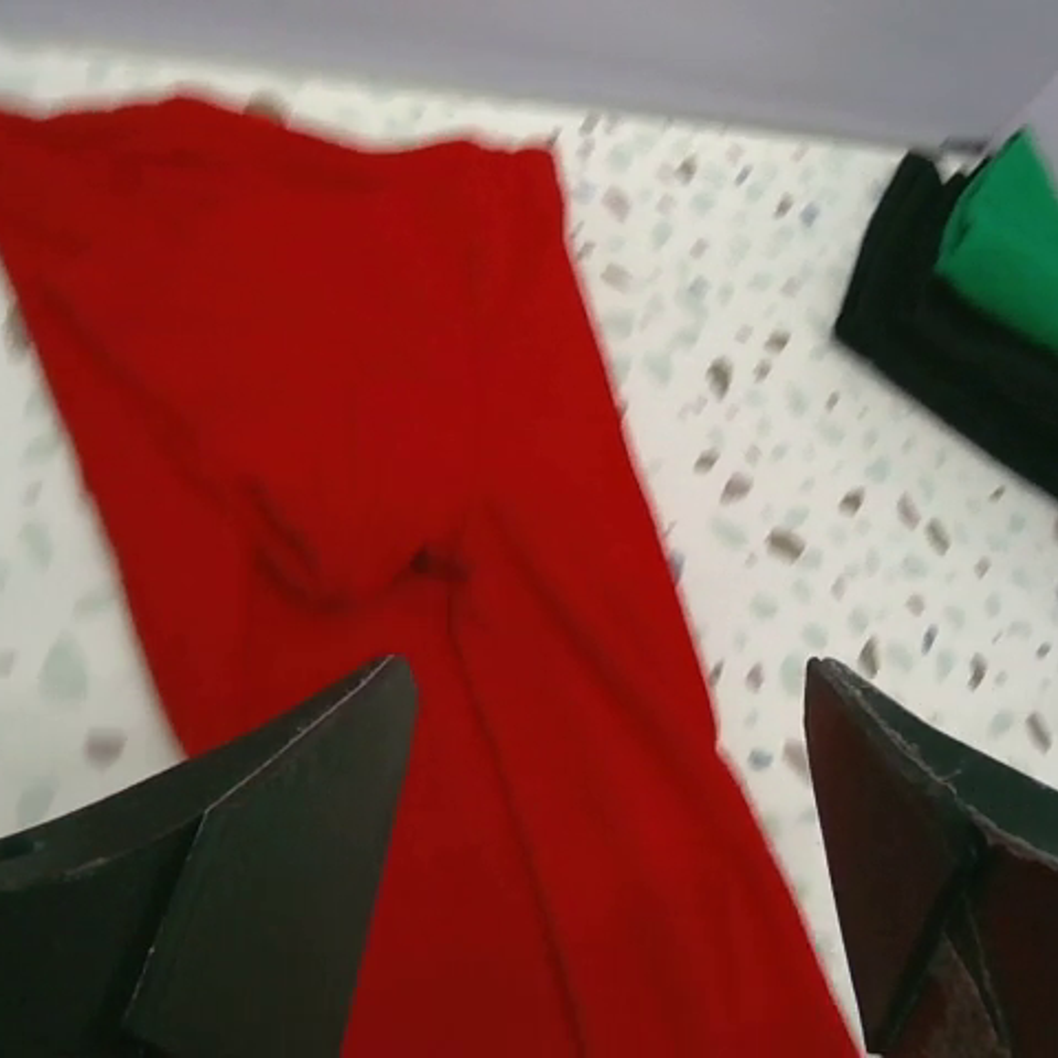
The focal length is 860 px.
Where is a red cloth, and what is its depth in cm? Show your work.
Pixel: (318, 351)
Edge pixels: (150, 670), (645, 502)
Size in the image = √((645 − 150)² + (670 − 502)²) = 523 px
Real size ≈ 21.0 cm
Distance = focal length × real size / size in the image = 860 × 21.0 / 523 = 34.5 cm
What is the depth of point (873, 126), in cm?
70.4
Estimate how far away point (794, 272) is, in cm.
54.7
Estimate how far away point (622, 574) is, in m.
0.379
